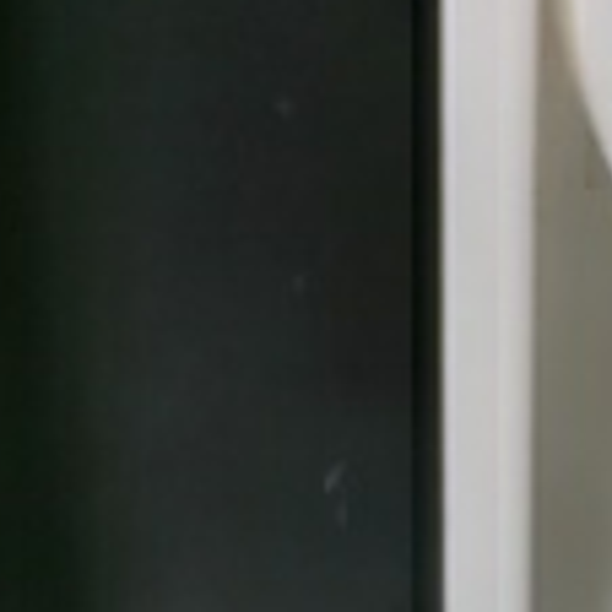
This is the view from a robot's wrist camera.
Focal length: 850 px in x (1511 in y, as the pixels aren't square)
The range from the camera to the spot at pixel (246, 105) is 10.9 cm.
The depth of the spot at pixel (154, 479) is 12.0 cm.
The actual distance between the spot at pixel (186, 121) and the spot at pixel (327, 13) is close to 2.0 cm.
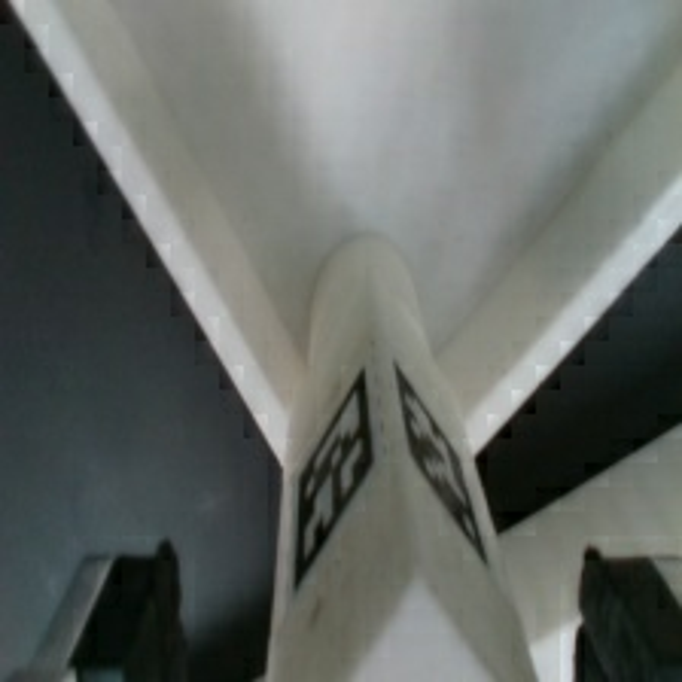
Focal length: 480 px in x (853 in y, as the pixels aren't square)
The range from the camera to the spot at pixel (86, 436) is 15.7 cm.
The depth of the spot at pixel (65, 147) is 13.5 cm.
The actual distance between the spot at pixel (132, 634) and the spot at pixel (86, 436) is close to 10.4 cm.
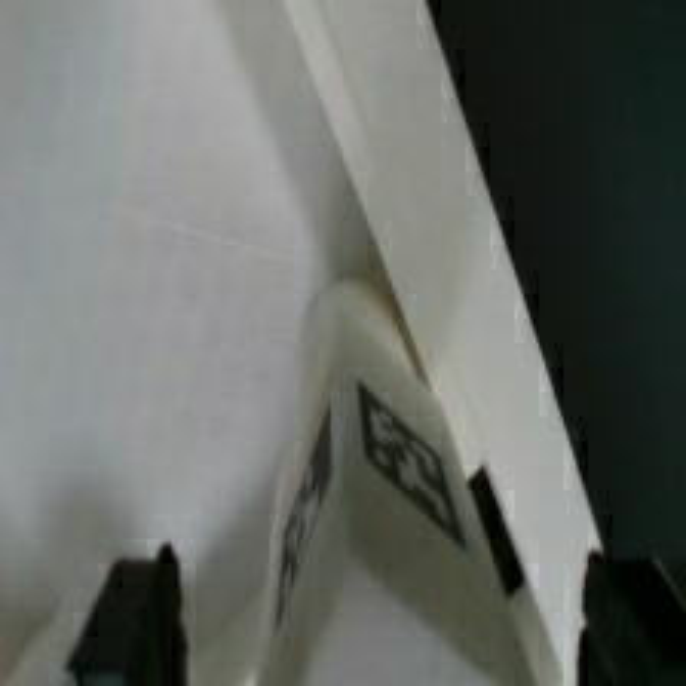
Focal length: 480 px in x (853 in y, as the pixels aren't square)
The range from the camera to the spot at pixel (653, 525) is 17.5 cm.
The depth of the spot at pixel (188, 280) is 14.4 cm.
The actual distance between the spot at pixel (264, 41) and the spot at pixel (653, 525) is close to 16.3 cm.
